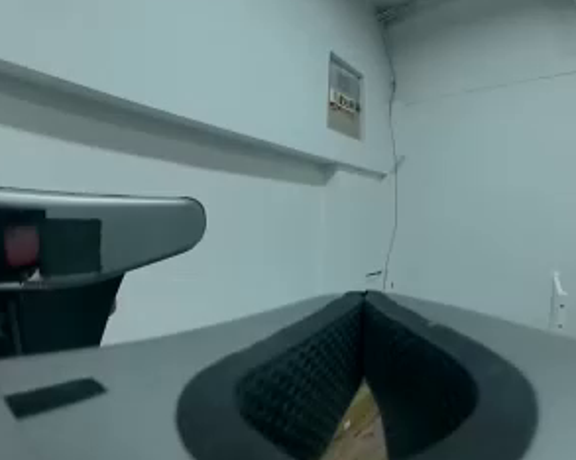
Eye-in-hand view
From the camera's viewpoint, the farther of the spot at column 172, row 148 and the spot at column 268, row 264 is the spot at column 268, row 264.
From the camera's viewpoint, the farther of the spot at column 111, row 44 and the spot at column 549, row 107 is the spot at column 549, row 107.
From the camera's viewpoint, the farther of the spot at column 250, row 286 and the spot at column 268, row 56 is the spot at column 250, row 286.
